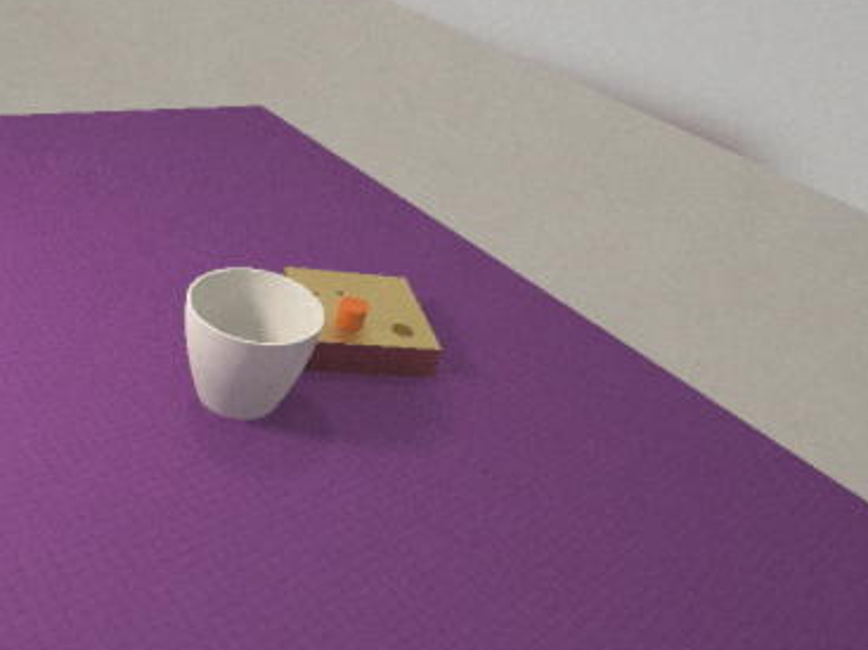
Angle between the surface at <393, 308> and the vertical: 90 deg
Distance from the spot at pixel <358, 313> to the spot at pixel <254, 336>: 8 cm
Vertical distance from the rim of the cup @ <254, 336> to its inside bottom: 7 cm
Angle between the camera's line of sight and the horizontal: 30 deg
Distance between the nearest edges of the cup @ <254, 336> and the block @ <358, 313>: 2 cm
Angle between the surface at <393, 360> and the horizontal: 90 deg
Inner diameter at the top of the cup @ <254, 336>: 9 cm
